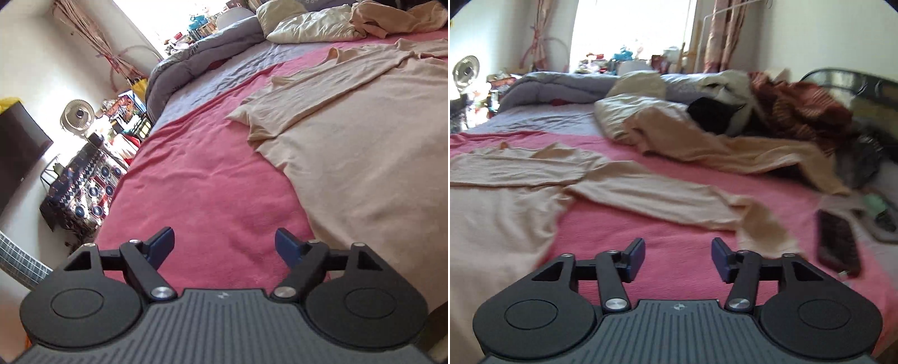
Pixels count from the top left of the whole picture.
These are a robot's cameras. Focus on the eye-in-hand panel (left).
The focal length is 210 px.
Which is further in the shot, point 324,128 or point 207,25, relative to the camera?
point 207,25

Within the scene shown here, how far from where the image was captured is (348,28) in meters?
0.40

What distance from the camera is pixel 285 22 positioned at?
0.67m

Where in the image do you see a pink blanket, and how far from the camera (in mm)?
(212, 179), 285 mm

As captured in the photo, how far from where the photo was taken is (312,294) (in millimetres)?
56

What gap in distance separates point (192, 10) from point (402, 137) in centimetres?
324.0

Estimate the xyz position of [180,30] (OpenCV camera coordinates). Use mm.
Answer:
(-639, -2167, 2384)

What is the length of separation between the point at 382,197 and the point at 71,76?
2600 mm

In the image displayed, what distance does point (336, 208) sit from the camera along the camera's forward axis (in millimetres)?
149

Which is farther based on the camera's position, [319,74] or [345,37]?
[345,37]

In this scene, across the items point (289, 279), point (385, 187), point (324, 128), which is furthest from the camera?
point (324, 128)

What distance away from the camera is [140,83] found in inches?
79.71

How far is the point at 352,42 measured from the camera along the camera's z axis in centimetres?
39.9

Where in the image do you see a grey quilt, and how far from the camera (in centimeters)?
(201, 56), 91.3 centimeters

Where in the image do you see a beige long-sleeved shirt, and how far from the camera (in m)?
(364, 145), 0.172 m

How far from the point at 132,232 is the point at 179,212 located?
0.09m

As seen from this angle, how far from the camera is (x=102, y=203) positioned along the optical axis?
1.25 meters

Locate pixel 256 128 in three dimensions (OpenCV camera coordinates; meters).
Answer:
(0.045, -0.076, 0.286)

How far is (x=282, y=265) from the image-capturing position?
0.495 ft

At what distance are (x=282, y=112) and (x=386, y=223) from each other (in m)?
0.23
